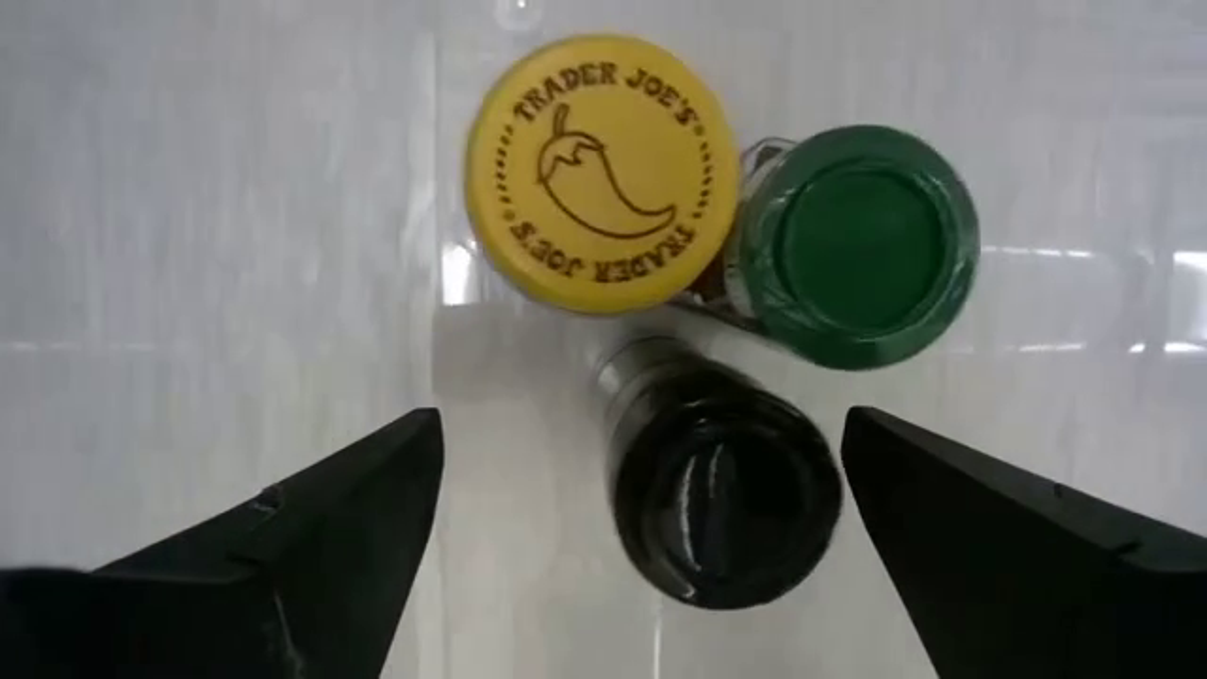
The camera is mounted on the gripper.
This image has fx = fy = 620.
Which way must the yellow lid near (x=600, y=163) move to reach the green lid near (x=860, y=244), left or right?
[A] left
[B] right
B
Would the gripper, opening to 7.7 cm, be wide enough for the green lid near (x=860, y=244)?
[A] No
[B] Yes
B
Hey, how would you shift the yellow lid near (x=600, y=163) so it ends up where the black-lidded jar near (x=727, y=489) is? Use the camera's left/right, up/down and forward/back.
[A] 2 cm to the right; 6 cm down; 1 cm forward
[B] 2 cm to the right; 6 cm up; 1 cm forward
[C] 2 cm to the left; 6 cm up; 1 cm forward
[D] 2 cm to the left; 6 cm down; 1 cm forward
A
